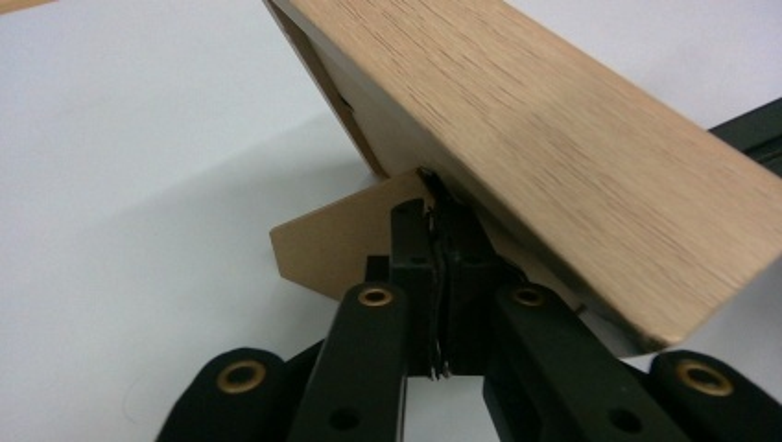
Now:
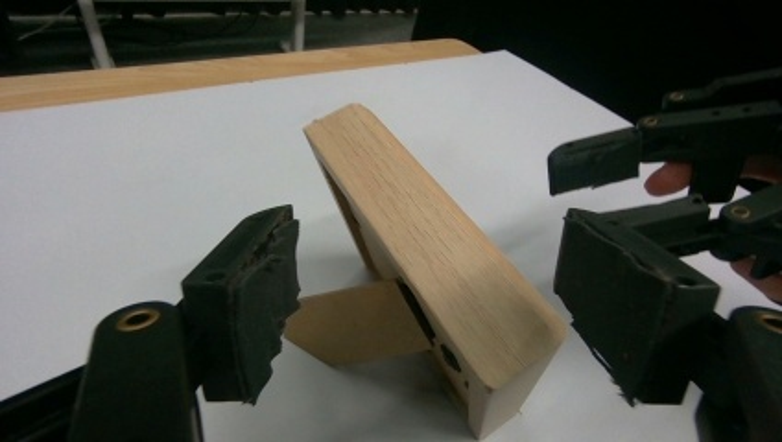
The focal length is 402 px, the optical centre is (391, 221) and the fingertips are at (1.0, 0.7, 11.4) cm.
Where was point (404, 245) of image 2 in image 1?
[427, 88]
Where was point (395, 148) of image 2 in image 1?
out of view
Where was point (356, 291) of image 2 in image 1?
[357, 198]
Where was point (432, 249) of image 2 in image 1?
[482, 85]
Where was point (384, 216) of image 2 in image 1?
[382, 46]
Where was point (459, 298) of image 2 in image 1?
[545, 155]
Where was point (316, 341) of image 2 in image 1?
[316, 274]
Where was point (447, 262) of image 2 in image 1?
[517, 104]
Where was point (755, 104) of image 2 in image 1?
out of view
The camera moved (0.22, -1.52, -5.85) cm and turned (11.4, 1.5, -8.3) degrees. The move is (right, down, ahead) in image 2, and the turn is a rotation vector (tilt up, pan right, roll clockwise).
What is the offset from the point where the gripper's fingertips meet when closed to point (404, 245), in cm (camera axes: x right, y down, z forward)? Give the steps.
Same point in image 1: (427, 88)
Lens distortion: small
With the camera's turn undone = (427, 88) rotated by (-11.4, -1.5, 8.3) degrees = (427, 178)
Shift in y = 178 − 245 = -67 px
Pixels from centre = 178 − 221 = -43 px
Depth = (focal length × move down − pixels from centre × move ahead) / shift = (402 × (-1.52) − (-43) × (-5.85)) / (-67) = (-611.04 − 251.55) / (-67) = -862.59 / (-67) = 12.9 cm
Right of the camera = (x − centre x) × depth / focal length = (404 − 391) × 12.9 / 402 = 0.4 cm
Down from the camera = (y − centre y) × depth / focal length = (245 − 221) × 12.9 / 402 = 0.8 cm
Offset = (right, down, depth) − fingertips = (0.4, 0.8, 12.9) − (1.0, 0.7, 11.4) = (-0.6, 0.1, 1.5) cm
If I closed now, would that point be between the fingertips? maybe
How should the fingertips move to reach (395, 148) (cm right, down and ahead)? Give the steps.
Same point in image 1: out of view, so can't triangulate
Depth ≈ 15.2 cm
Right of the camera = (x − centre x) × depth / focal length = (395 − 391) × 15.2 / 402 = 0.2 cm
Down from the camera = (y − centre y) × depth / focal length = (148 − 221) × 15.2 / 402 = -2.8 cm
Offset = (right, down, depth) − fingertips = (0.2, -2.8, 15.2) − (1.0, 0.7, 11.4) = (-0.8, -3.5, 3.8) cm
If I closed now, would that point be between the fingertips? no
